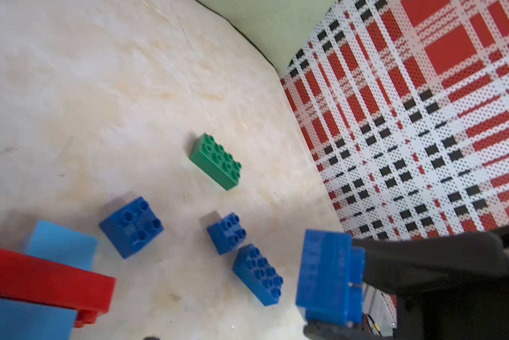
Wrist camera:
[request] Rebuilding this photo as paper cutout layers, should the blue square brick at (327, 277) be placed behind the long blue brick at (258, 276)?
[reply] no
[request] A laser rangefinder at the camera fires one pulse that strikes both the blue square brick at (327, 277) and the long blue brick at (258, 276). Does the reflection off the blue square brick at (327, 277) come back earlier?
[reply] yes
